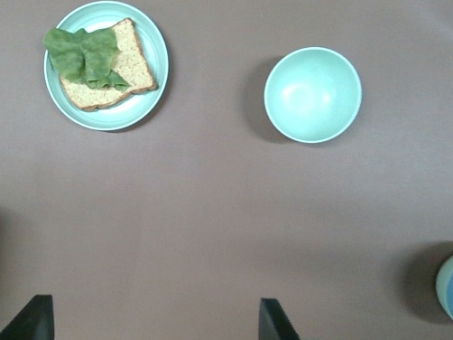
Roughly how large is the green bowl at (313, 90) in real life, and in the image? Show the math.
True size ≈ 13.3 cm
Edges: (264, 94), (361, 94)
Apparent size = 361 - 264 = 97 px
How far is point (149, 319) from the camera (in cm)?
60.3
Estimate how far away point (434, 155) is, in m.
0.542
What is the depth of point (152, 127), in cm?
57.3
